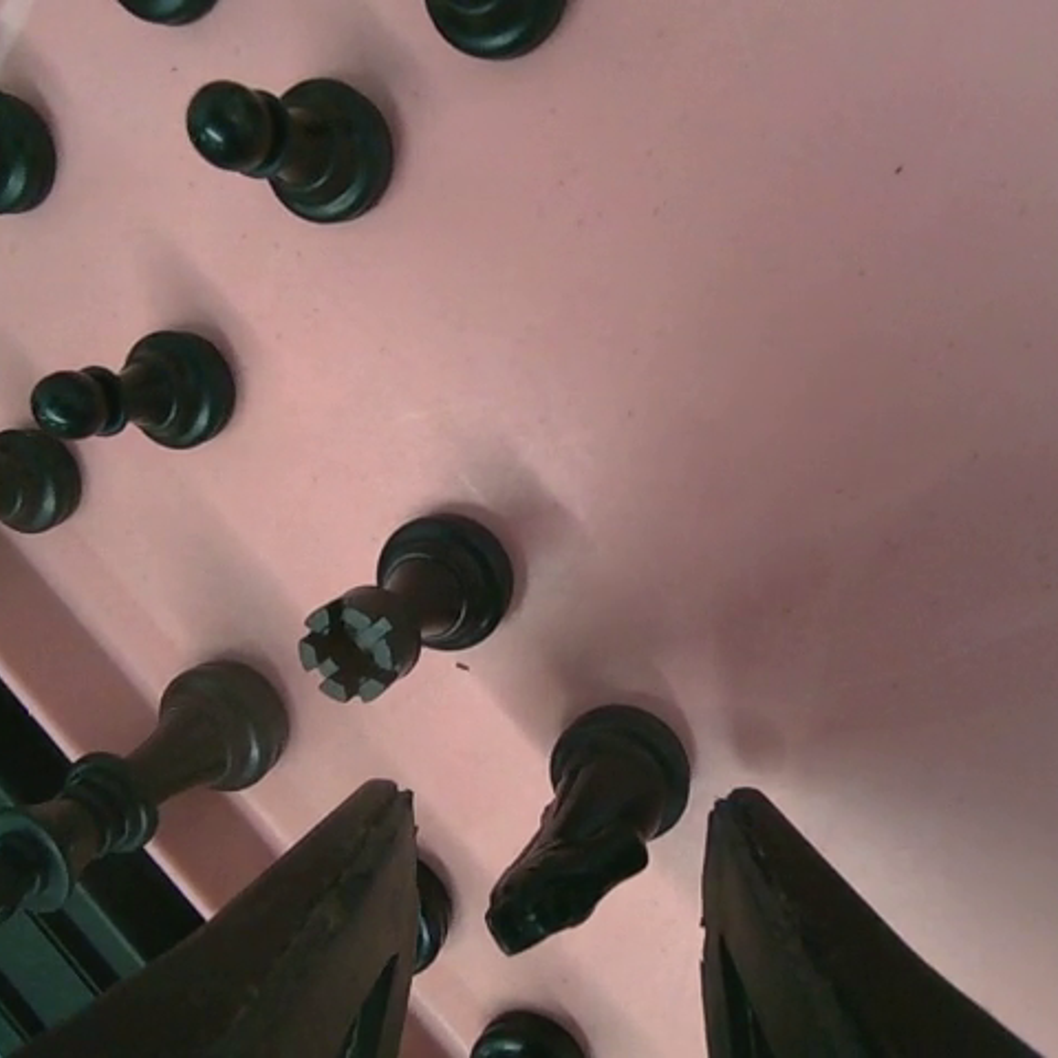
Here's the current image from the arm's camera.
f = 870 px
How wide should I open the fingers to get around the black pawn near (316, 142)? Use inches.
about 0.5 inches

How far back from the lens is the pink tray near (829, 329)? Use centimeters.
about 9.1 centimeters

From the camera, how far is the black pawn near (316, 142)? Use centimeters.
about 9.3 centimeters

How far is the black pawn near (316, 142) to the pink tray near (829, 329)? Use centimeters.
about 5.9 centimeters

